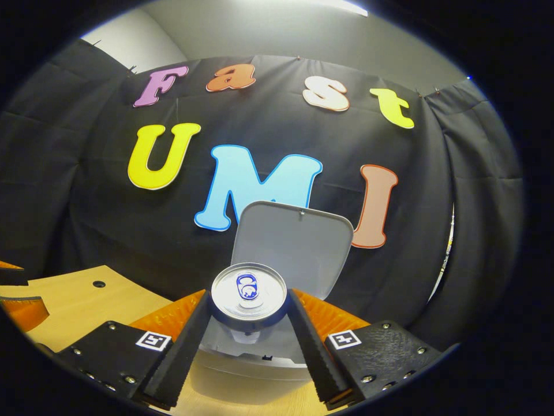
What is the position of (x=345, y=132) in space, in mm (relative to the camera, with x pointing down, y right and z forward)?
(-287, 240, 548)

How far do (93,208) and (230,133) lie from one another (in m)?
0.718

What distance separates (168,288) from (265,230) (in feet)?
1.746

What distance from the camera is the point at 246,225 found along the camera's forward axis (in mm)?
269

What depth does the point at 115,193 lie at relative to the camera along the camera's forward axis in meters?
0.534

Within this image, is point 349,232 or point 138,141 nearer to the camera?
point 349,232

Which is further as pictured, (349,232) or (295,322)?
(349,232)

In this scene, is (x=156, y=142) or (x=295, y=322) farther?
(x=156, y=142)

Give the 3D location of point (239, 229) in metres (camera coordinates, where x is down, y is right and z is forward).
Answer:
(0.036, -0.055, 0.272)

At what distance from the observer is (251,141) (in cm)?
54.4

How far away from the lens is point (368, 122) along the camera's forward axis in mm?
554

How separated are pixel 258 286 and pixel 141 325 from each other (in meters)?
0.092

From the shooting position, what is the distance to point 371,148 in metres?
0.543

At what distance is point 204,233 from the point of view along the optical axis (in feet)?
1.734

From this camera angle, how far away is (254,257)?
27.6 centimetres

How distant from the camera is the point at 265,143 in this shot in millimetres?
542

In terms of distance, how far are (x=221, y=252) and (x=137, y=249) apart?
0.351m
